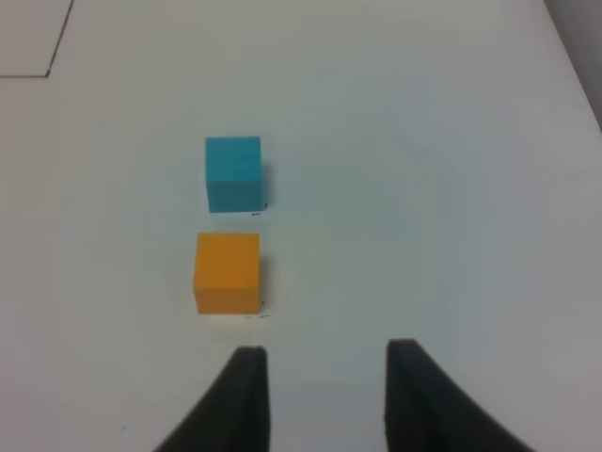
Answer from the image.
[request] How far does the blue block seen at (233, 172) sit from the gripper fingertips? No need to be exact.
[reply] 30 cm.
